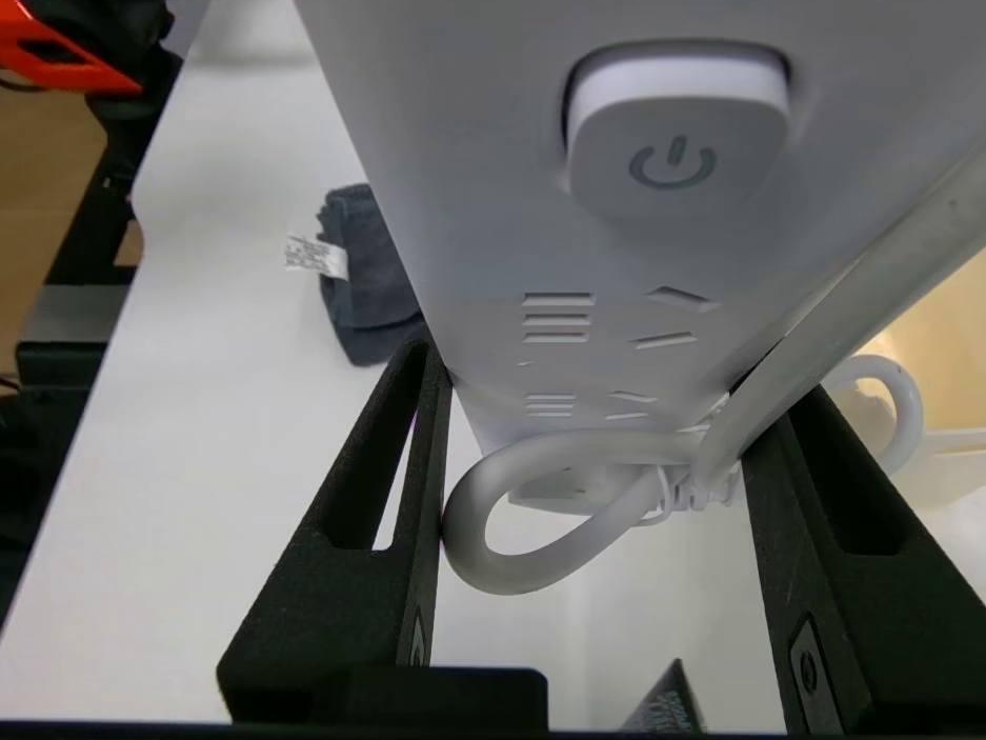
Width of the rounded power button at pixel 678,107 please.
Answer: 2 centimeters
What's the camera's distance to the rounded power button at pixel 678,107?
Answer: 5 centimeters
